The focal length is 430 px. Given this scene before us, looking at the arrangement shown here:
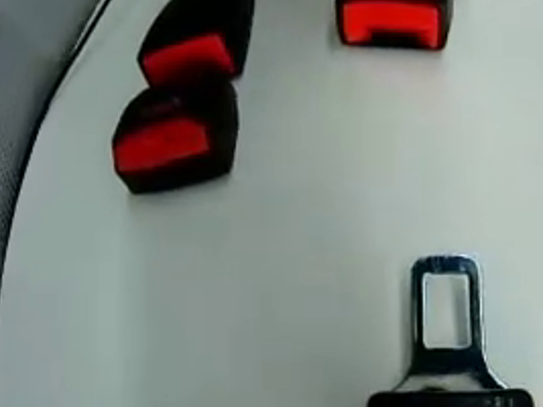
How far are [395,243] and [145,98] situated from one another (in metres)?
0.12

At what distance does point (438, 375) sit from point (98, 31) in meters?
0.32

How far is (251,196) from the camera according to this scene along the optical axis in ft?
0.58

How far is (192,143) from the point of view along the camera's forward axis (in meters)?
0.17

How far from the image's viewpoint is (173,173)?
0.575 ft

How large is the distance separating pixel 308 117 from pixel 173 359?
0.372 ft

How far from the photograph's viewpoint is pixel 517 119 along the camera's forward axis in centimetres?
15.9

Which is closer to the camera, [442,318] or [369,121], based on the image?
[442,318]

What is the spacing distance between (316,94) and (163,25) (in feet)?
0.29

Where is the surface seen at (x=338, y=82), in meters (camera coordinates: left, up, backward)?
(-0.028, 0.056, -0.194)

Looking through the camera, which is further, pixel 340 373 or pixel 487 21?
pixel 487 21

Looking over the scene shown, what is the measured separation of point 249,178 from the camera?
0.18m

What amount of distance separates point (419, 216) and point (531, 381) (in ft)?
0.23

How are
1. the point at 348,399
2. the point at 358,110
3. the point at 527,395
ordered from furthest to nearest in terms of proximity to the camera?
the point at 358,110
the point at 348,399
the point at 527,395

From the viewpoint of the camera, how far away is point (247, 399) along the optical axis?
139mm

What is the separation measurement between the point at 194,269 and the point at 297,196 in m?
0.05

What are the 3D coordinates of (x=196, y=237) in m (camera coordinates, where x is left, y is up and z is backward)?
(0.031, -0.013, -0.176)

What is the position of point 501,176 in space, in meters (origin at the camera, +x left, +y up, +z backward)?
(-0.087, 0.012, -0.149)

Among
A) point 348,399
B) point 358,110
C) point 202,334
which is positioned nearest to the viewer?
point 348,399

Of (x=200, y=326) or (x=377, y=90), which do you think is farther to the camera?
(x=377, y=90)

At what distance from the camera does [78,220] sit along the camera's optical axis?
0.670 ft

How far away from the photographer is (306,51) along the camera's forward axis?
21.1 centimetres

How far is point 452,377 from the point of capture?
0.382ft
